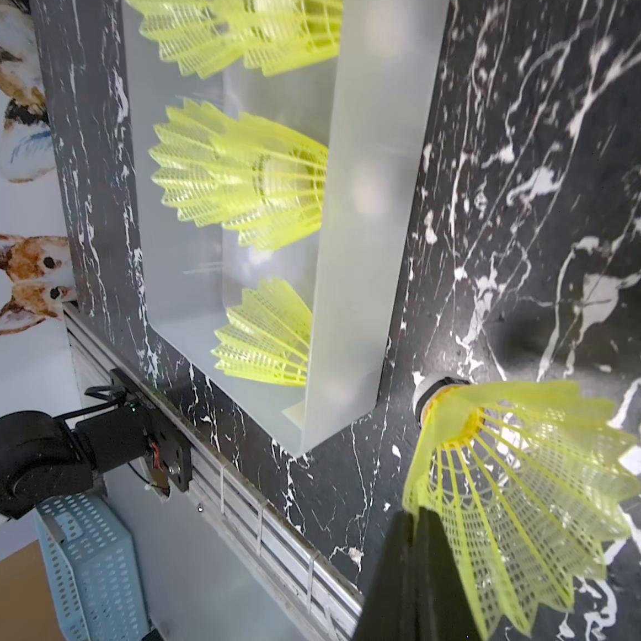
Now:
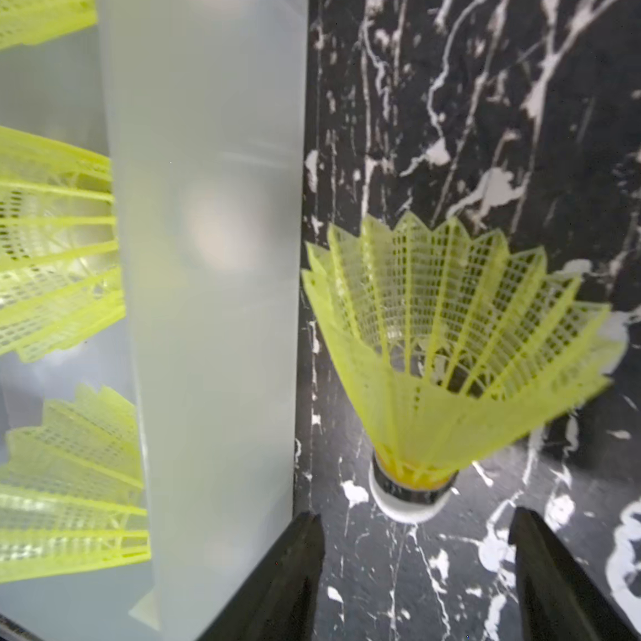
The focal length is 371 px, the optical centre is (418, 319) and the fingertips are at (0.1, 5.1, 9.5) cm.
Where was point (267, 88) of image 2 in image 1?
[406, 105]
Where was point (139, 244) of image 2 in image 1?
[331, 194]
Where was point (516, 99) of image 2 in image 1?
[563, 122]
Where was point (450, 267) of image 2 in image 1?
[504, 232]
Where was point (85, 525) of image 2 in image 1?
[270, 350]
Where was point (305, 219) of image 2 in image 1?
[417, 189]
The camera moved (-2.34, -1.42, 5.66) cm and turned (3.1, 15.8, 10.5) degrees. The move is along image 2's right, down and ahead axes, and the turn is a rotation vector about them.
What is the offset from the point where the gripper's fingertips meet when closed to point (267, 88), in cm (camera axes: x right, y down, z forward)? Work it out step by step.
Same point in image 1: (406, 105)
Lens distortion: small, but non-square pixels can throw off triangulation
Depth ~ 9.8 cm
Right of the camera ~ -4.0 cm
Down from the camera ~ -5.7 cm
Offset = (right, down, depth) - fingertips = (-4.0, -5.7, 9.8) - (0.1, 5.1, 9.5) = (-4.1, -10.8, 0.3) cm
Between the fingers? no
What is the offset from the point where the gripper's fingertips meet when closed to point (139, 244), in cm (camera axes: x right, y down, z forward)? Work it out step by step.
Same point in image 1: (331, 194)
Lens distortion: small
With the camera's turn undone = (331, 194) rotated by (-3.1, -15.8, -10.5) degrees = (192, 232)
Parallax in x = 192 - 139 = 53 px
Pixels from centre = 192 - 418 = -226 px
Depth = (focal length * move right - pixels from centre * move ahead) / parallax = (371 * (-2.34) - (-226) * 5.66) / 53 = (-868.14 - (-1279.16)) / 53 = 411.02 / 53 = 7.8 cm
Right of the camera = (x - centre x) * depth / focal length = (139 - 418) * 7.8 / 371 = -5.9 cm
Down from the camera = (y - centre y) * depth / focal length = (244 - 319) * 7.8 / 371 = -1.6 cm
Offset = (right, down, depth) - fingertips = (-5.9, -1.6, 7.8) - (0.1, 5.1, 9.5) = (-6.0, -6.7, -1.7) cm
Between the fingers? no
